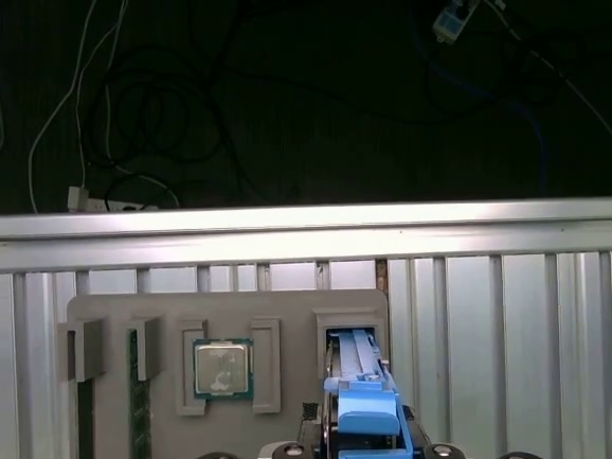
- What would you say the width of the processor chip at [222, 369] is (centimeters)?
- It measures about 3.6 cm.
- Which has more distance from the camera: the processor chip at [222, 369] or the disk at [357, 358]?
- The processor chip is more distant.
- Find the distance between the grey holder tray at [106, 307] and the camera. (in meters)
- Around 0.269 m.
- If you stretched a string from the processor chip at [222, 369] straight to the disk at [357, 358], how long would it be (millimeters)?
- 110 mm or so.
